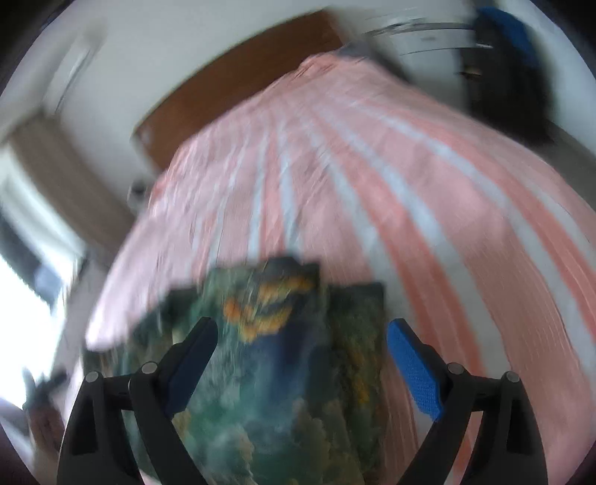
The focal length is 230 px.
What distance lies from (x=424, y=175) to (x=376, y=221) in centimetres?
12.0

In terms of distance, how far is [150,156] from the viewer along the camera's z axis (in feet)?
4.91

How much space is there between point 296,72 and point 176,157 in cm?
109.2

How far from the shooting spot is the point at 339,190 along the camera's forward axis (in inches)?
15.81

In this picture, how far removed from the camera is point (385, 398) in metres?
0.17

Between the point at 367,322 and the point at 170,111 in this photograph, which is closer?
the point at 367,322

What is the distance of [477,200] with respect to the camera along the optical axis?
235 millimetres

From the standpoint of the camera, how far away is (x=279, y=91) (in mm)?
1120

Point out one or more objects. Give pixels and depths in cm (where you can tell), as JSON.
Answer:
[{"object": "jacket", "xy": [276, 392]}, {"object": "brown headboard", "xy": [238, 71], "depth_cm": 113.4}]

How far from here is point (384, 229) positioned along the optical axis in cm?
29.8

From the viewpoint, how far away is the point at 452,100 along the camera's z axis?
0.99 metres

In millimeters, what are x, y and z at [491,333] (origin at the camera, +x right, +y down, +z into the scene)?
(187, 75, 157)

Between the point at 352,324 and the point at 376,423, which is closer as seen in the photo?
the point at 376,423

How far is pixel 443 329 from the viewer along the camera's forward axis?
0.19 m

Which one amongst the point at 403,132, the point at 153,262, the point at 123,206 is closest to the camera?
the point at 403,132

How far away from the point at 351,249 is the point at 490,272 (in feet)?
0.61

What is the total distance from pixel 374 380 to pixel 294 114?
1081mm

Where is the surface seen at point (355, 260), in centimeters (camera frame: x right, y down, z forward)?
(7.0, 0.5, 28.9)
